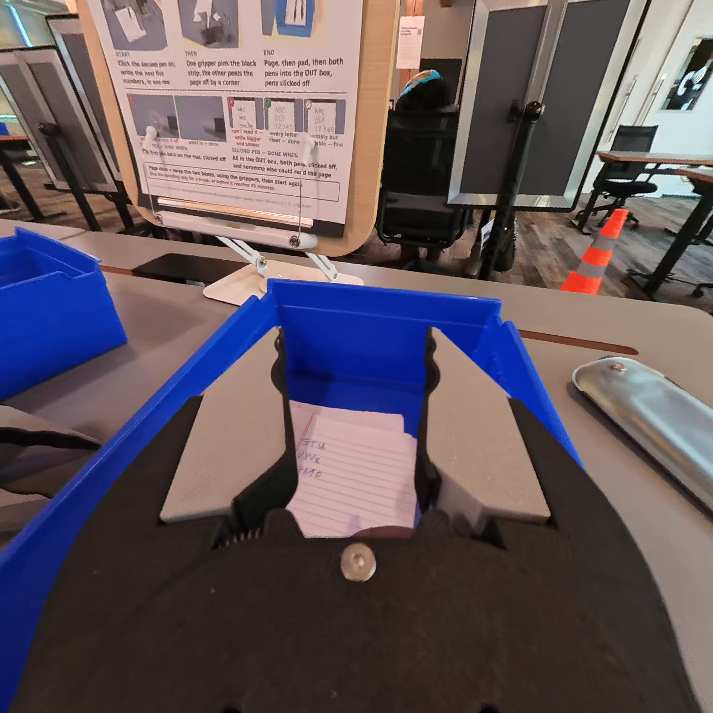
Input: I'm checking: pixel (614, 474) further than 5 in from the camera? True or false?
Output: True.
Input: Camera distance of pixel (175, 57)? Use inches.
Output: 11.5 in or so.
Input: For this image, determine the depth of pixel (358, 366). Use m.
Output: Around 0.316 m.
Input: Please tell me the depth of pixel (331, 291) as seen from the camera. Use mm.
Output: Depth: 273 mm.
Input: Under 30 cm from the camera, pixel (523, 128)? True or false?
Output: False.
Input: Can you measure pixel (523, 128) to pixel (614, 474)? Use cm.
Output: I'd say 57.5 cm.
